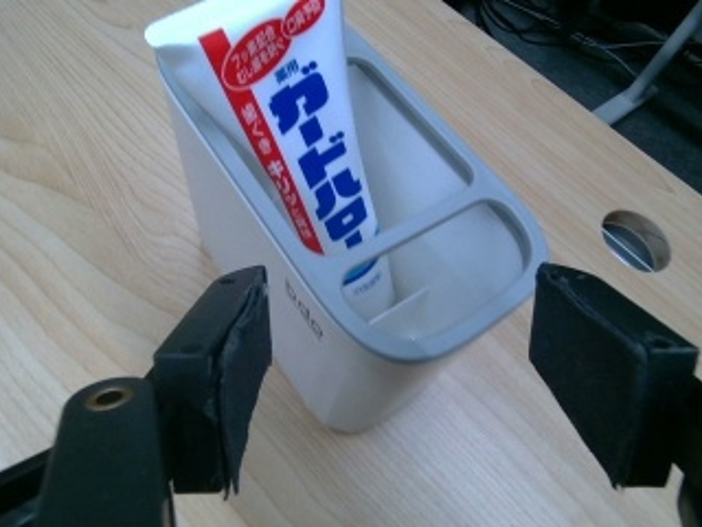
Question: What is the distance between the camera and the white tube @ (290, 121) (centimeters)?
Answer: 15.1 cm

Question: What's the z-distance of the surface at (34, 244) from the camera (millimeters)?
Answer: 243 mm

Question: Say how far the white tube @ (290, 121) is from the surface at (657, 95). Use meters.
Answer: 1.849 m

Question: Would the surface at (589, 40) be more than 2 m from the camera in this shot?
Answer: no

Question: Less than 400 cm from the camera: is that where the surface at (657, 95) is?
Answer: yes

